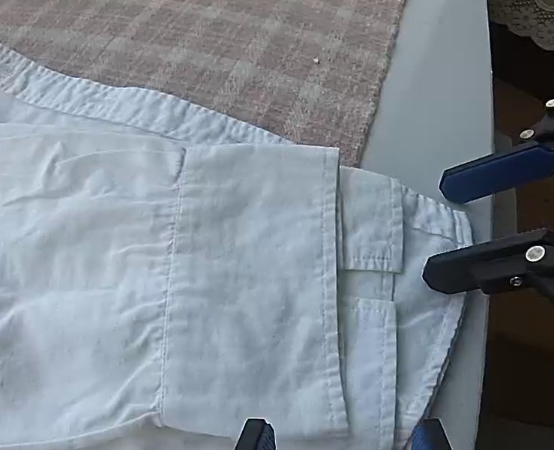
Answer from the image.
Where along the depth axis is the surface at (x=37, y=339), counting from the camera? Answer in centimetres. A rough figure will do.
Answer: 14 cm.
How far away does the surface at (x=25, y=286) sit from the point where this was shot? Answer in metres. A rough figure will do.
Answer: 0.16 m.
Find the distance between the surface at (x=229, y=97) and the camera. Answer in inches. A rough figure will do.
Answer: 9 in.
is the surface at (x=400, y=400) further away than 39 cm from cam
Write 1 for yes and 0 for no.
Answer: 0
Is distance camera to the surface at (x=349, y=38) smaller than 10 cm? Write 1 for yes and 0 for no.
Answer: 0
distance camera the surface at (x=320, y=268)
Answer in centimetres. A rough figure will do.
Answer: 18 cm.
